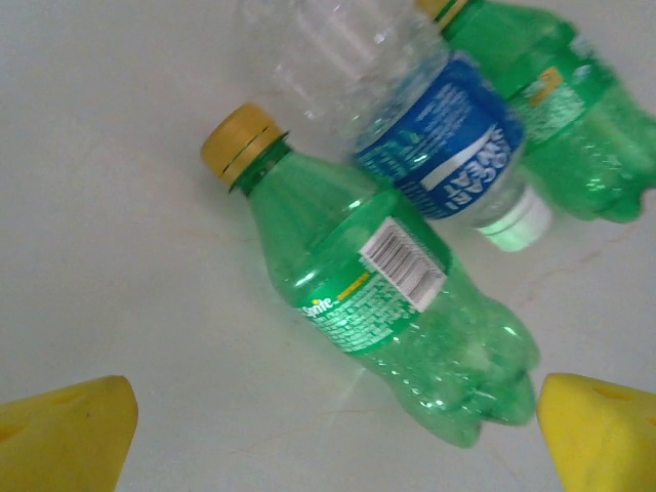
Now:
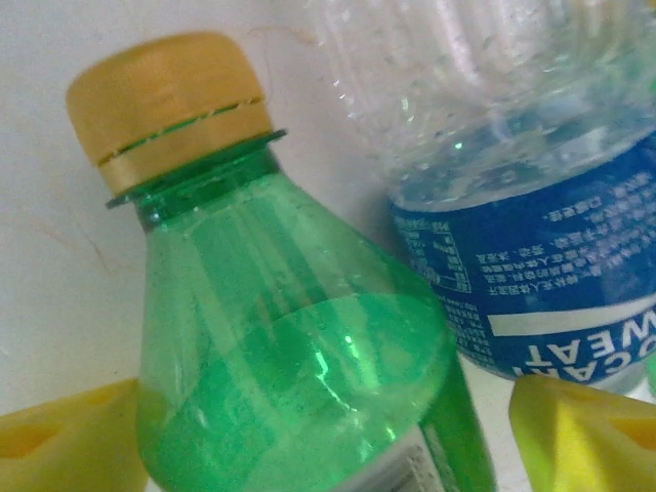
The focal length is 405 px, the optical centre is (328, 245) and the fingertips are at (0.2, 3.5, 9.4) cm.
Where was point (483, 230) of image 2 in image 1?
[395, 140]
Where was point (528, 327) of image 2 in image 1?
[438, 176]
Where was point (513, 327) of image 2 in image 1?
[433, 181]
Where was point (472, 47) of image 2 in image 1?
[352, 65]
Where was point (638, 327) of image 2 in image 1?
[487, 153]
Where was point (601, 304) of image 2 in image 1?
[463, 148]
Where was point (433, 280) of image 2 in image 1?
[391, 181]
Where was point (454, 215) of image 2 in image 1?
[381, 140]
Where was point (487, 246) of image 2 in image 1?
[400, 146]
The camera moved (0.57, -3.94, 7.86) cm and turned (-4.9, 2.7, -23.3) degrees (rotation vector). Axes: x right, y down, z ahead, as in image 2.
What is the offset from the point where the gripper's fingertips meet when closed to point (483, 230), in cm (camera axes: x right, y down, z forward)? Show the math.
Match in image 1: (395, 140)
Lens distortion: small
With the camera's turn undone = (395, 140) rotated by (4.9, -2.7, 23.3) degrees = (421, 136)
Parallax in y = 136 - 230 = -94 px
Pixels from centre = 136 - 245 = -109 px
Depth = (focal length * move down - pixels from centre * move ahead) / parallax = (405 * (-3.94) - (-109) * 7.86) / (-94) = (-1595.7 - (-856.74)) / (-94) = -738.96 / (-94) = 7.9 cm
Right of the camera = (x - centre x) * depth / focal length = (483 - 328) * 7.9 / 405 = 3.0 cm
Down from the camera = (y - centre y) * depth / focal length = (230 - 245) * 7.9 / 405 = -0.3 cm
From the fingertips = (right, down, depth) - fingertips = (3.0, -0.3, 7.9) - (0.2, 3.5, 9.4) = (2.8, -3.8, -1.5) cm
Between the fingers? no
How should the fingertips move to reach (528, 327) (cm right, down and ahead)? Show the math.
Match in image 1: (438, 176)
Lens distortion: small
With the camera's turn undone = (438, 176) rotated by (4.9, -2.7, 23.3) degrees = (445, 188)
Parallax in y = 188 - 327 = -139 px
Pixels from centre = 188 - 245 = -57 px
Depth = (focal length * move down - pixels from centre * move ahead) / parallax = (405 * (-3.94) - (-57) * 7.86) / (-139) = (-1595.7 - (-448.02)) / (-139) = -1147.68 / (-139) = 8.3 cm
Right of the camera = (x - centre x) * depth / focal length = (528 - 328) * 8.3 / 405 = 4.1 cm
Down from the camera = (y - centre y) * depth / focal length = (327 - 245) * 8.3 / 405 = 1.7 cm
From the fingertips = (right, down, depth) - fingertips = (4.1, 1.7, 8.3) - (0.2, 3.5, 9.4) = (3.9, -1.8, -1.1) cm
Between the fingers? no
